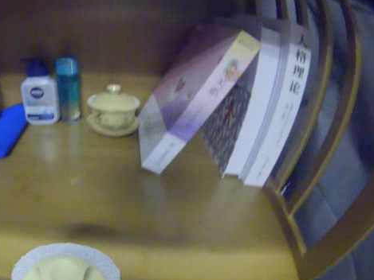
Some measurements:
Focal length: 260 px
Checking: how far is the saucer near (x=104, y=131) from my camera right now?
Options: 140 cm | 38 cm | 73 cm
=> 38 cm
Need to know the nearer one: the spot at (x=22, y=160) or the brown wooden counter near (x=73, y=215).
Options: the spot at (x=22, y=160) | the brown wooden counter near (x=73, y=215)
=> the brown wooden counter near (x=73, y=215)
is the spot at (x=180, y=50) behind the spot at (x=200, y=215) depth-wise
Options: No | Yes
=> Yes
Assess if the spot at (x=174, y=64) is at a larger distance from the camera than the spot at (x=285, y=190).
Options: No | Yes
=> Yes
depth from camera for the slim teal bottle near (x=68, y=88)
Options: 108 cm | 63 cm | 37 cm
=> 37 cm
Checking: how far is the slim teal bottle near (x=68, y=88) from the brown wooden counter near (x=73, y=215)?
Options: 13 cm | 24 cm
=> 24 cm
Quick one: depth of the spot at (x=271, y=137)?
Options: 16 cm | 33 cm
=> 33 cm
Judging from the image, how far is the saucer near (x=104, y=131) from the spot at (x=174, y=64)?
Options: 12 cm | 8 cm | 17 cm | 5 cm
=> 17 cm
